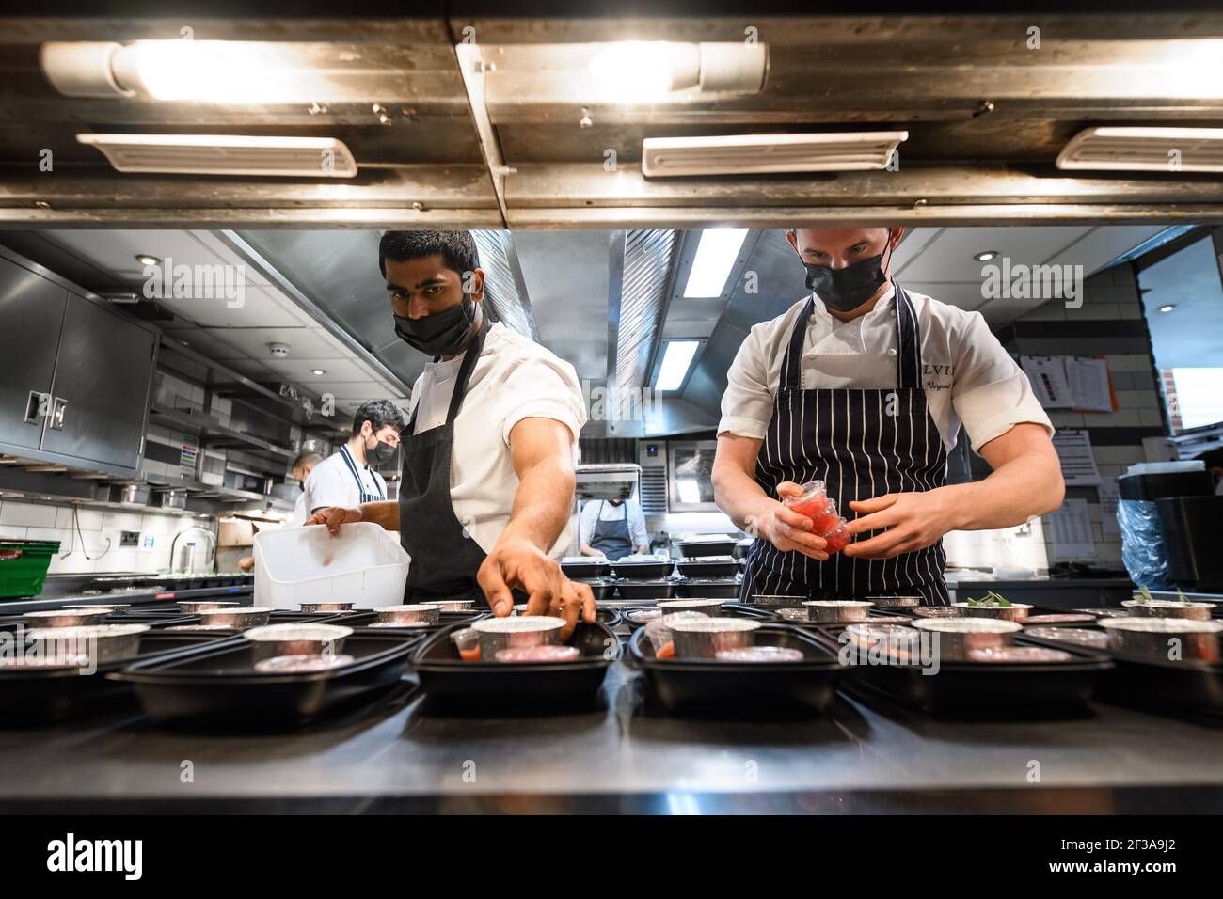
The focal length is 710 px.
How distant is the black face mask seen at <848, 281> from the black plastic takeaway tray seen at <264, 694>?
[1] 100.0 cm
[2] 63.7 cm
1

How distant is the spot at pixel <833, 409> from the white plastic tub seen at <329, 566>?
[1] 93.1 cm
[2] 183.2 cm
1

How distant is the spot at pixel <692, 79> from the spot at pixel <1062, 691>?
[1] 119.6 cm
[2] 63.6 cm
2

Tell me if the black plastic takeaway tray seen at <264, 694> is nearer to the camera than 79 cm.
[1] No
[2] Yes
2

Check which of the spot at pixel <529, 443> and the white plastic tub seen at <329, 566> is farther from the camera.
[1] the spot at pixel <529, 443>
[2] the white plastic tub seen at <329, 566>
2

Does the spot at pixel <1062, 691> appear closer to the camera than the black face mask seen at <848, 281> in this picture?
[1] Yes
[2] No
1

